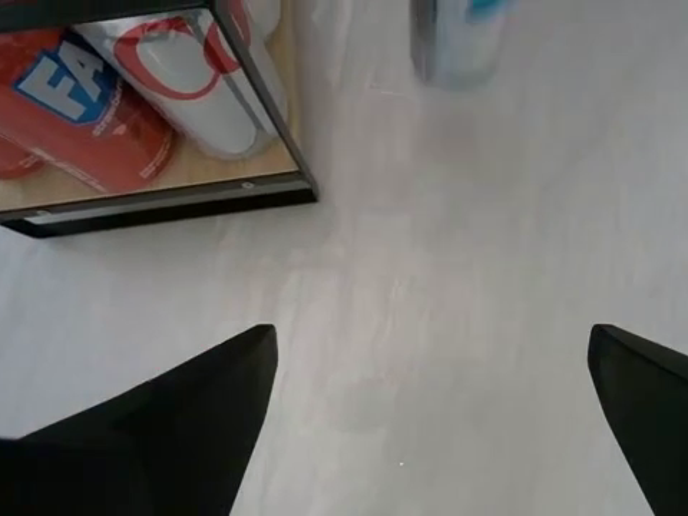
To set a sponge in the opposite half of the image from the red canned beverage at 29,80, should the robot put it in the left or right half? Right.
To push the red canned beverage at 29,80 off the nearer of the photo's left and right edges, which side of it do I poke, left or right? Right.
If you faced the camera, which of your ears, left or right, would be nearer to the can at 166,49? Right.
